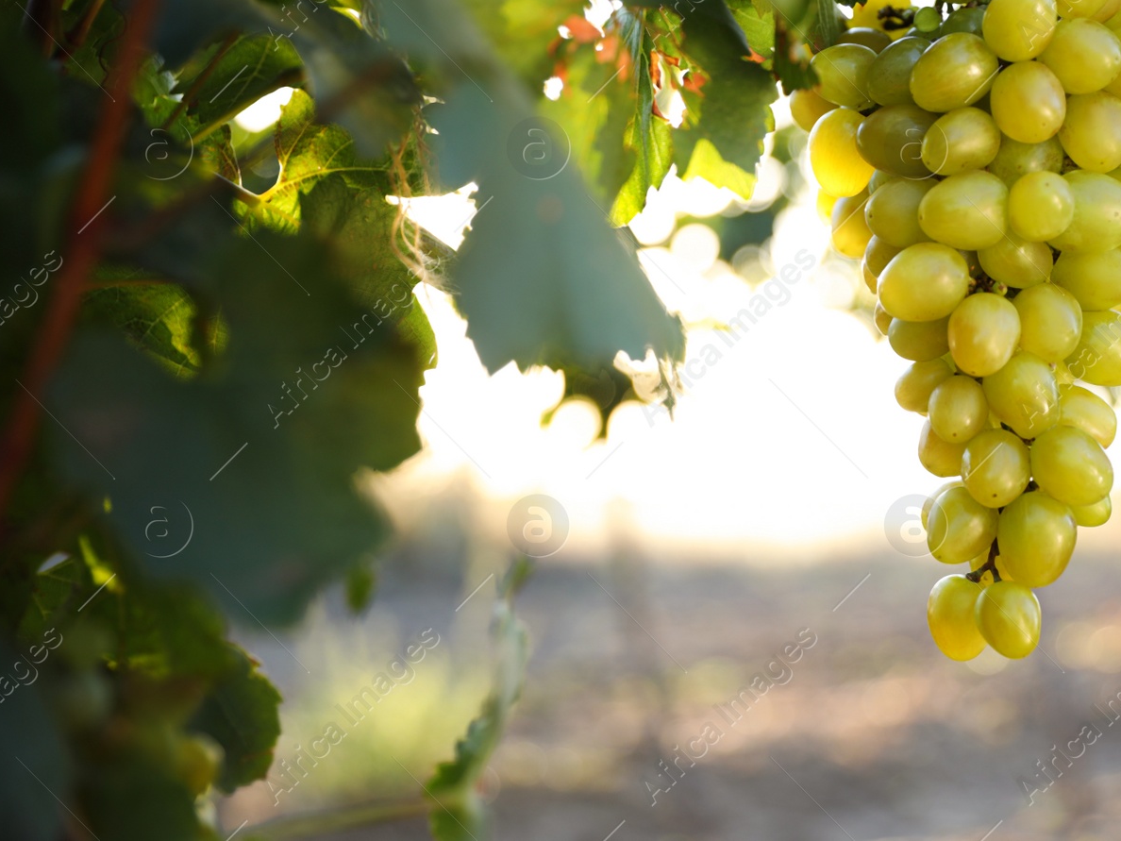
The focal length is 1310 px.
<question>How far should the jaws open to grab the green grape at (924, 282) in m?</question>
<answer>0.02 m.</answer>
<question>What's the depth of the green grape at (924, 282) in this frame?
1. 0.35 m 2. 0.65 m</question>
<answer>1. 0.35 m</answer>
